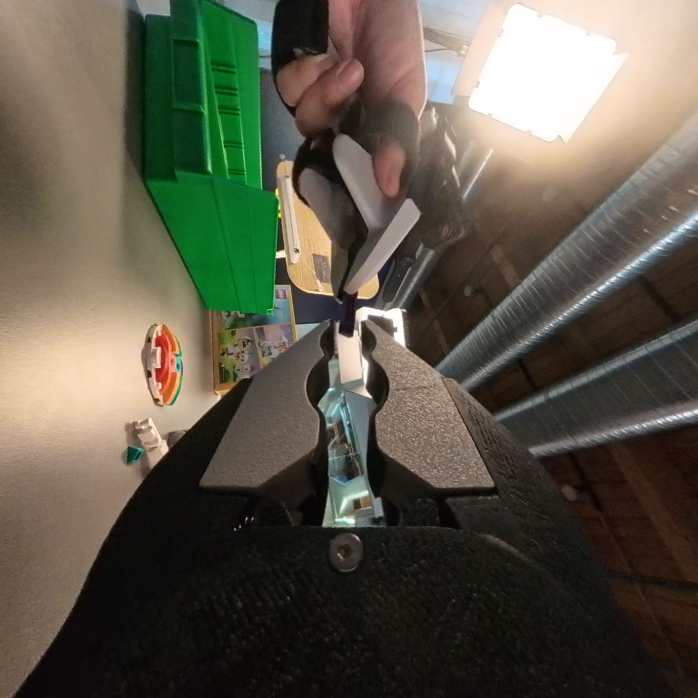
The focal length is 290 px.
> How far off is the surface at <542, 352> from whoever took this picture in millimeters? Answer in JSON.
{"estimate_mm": 2829}
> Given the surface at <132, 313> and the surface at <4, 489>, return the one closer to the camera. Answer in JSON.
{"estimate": "surface at <4, 489>"}
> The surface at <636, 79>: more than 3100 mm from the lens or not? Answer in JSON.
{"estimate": false}
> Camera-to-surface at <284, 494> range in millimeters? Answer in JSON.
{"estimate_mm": 68}
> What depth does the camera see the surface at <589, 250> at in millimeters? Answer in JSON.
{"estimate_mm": 1688}
